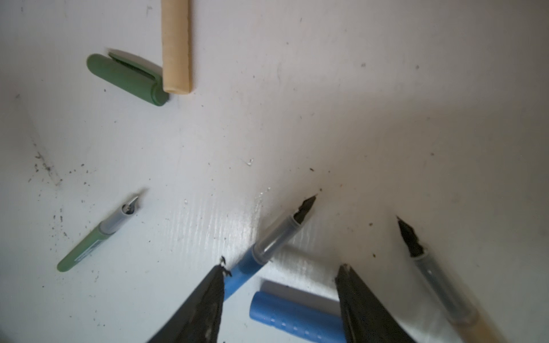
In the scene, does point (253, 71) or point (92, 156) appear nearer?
point (253, 71)

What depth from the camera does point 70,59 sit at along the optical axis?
14.0 centimetres

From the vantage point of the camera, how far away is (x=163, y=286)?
13.9 cm

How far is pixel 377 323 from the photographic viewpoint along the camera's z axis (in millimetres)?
62

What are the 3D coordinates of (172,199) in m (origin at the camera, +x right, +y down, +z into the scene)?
(-0.071, 0.020, 0.126)

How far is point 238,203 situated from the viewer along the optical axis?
11.2cm

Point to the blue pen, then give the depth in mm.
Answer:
[258, 258], 104 mm

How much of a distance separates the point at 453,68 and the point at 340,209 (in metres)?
0.071

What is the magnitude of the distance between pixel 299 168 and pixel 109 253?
170 millimetres

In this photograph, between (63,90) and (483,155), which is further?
(63,90)

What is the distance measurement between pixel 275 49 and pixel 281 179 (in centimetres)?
6.1

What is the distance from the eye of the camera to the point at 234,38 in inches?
3.94

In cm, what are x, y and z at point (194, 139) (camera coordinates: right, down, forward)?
(-5.2, -1.5, 11.5)

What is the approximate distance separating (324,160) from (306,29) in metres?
0.058

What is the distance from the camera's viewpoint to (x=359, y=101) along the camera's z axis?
87mm

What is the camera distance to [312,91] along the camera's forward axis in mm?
92

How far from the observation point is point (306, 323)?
0.099 m
